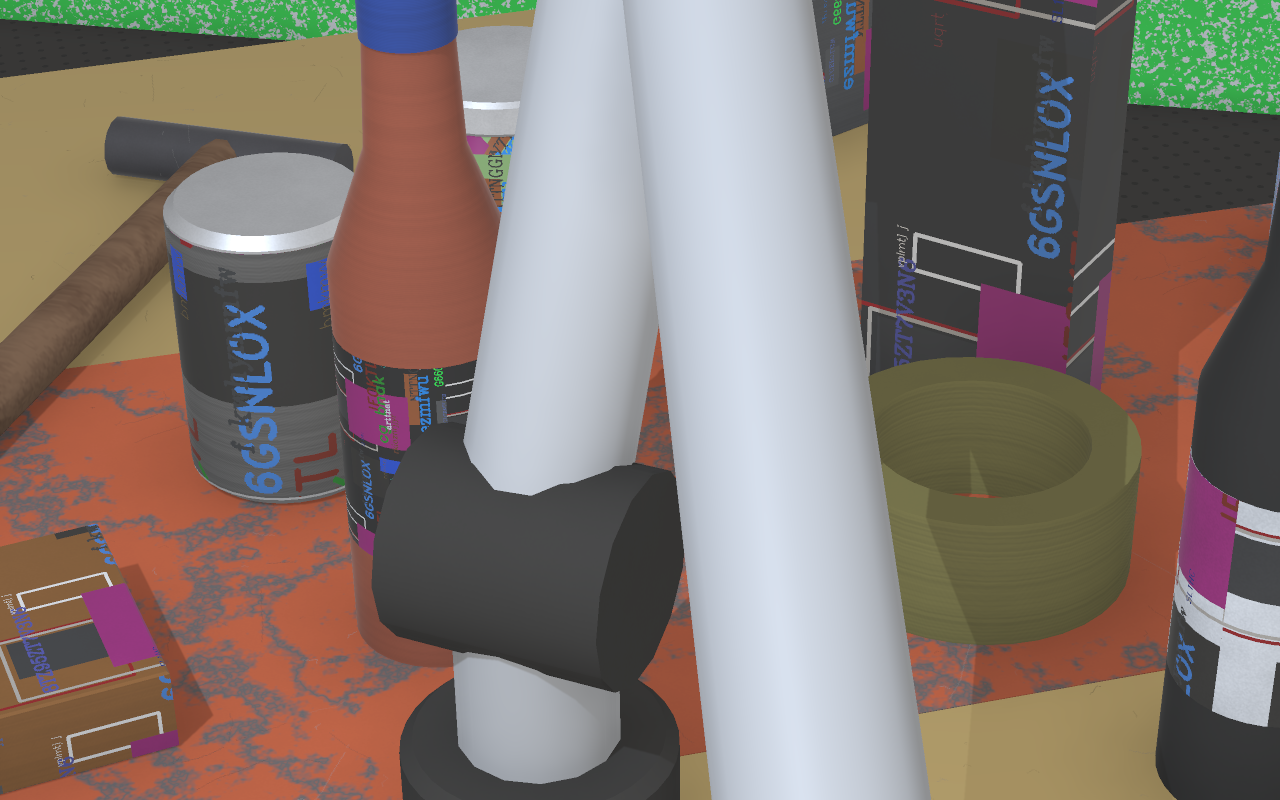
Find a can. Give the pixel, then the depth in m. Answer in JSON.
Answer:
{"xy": [259, 322], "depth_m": 0.898}

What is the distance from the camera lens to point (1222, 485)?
732 millimetres

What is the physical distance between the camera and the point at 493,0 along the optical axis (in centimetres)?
352.5

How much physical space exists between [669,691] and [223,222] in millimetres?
226

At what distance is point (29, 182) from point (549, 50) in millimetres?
530

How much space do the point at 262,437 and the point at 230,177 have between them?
0.094 metres

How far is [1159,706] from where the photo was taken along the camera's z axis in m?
0.834

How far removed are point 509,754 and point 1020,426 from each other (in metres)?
0.264

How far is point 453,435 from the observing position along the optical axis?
0.734 meters

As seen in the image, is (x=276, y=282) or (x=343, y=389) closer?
(x=343, y=389)

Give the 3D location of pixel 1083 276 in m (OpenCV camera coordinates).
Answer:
(0.161, -0.045, 0.935)

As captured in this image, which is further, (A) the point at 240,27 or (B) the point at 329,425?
(A) the point at 240,27

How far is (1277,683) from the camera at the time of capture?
752 mm

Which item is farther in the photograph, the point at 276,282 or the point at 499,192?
the point at 499,192

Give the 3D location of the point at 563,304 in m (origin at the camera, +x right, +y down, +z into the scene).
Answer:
(-0.021, -0.026, 0.705)

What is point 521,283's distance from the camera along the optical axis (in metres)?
0.711

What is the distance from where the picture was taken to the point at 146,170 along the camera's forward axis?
1.161m

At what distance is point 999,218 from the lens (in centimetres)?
93.4
